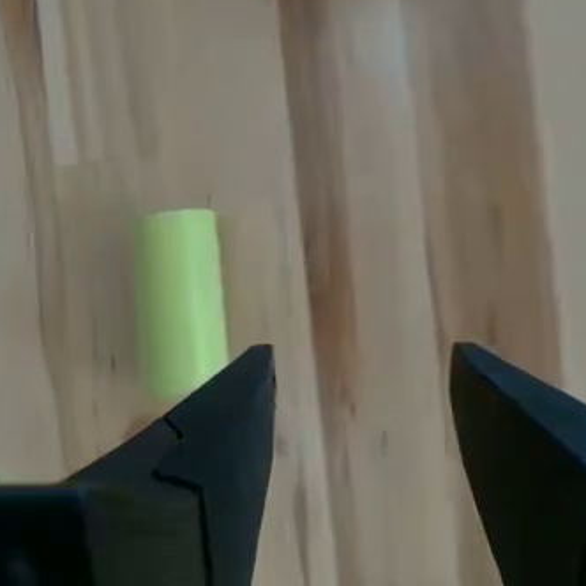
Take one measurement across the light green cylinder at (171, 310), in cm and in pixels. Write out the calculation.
True size ≈ 2.9 cm
Opposite edges: (136, 313), (224, 306)
Apparent size = sqrt((224 - 136)^2 + (313 - 306)^2) = 88 px
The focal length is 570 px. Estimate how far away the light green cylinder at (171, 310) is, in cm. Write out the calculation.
Distance from the camera = focal length * true size / apparent size = 570 * 2.9 / 88 = 18.8 cm
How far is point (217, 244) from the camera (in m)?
0.208
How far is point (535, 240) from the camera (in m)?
0.205
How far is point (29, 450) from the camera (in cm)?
21.0
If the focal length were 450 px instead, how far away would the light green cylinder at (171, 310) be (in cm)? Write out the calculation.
Distance from the camera = focal length * true size / apparent size = 450 * 2.9 / 88 = 14.8 cm
